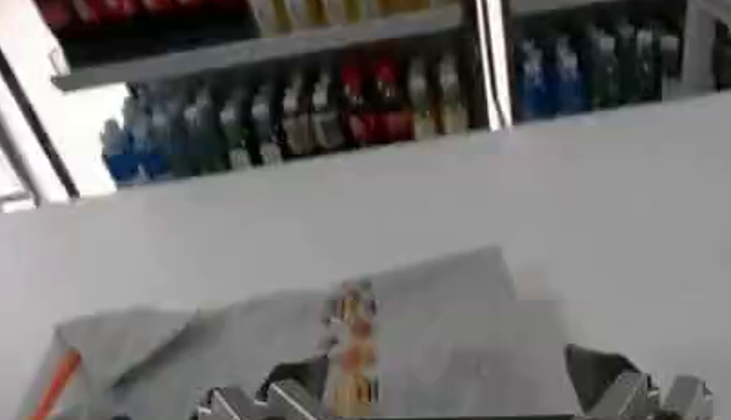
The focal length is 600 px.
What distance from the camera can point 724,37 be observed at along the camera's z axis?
123.3 cm

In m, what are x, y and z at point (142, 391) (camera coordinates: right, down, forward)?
(-0.132, 0.109, 0.371)

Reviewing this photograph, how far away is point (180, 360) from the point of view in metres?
0.386

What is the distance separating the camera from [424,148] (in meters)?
0.575

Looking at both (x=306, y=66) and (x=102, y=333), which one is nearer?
(x=102, y=333)

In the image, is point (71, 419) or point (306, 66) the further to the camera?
point (306, 66)

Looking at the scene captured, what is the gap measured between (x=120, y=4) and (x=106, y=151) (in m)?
0.346

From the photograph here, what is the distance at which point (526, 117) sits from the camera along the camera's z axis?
51.92 inches

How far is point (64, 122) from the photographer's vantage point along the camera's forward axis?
2161 millimetres

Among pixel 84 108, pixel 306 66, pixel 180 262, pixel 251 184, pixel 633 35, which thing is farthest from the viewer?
pixel 84 108

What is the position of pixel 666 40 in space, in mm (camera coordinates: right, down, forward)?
(648, -365, 1241)

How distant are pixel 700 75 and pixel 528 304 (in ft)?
3.094

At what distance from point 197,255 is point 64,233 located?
163 mm

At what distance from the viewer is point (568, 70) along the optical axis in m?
1.271

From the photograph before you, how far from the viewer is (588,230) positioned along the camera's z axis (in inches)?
16.30

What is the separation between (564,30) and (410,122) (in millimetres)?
442

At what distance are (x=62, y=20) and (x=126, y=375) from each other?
1178 millimetres

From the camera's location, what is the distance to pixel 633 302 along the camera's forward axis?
1.133 ft

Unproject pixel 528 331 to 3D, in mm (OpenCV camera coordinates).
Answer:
(97, 72, 346)

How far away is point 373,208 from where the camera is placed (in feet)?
1.649

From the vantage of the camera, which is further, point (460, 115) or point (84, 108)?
point (84, 108)

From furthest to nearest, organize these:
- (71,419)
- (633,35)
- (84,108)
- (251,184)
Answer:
1. (84,108)
2. (633,35)
3. (251,184)
4. (71,419)

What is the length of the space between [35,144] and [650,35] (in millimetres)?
1995
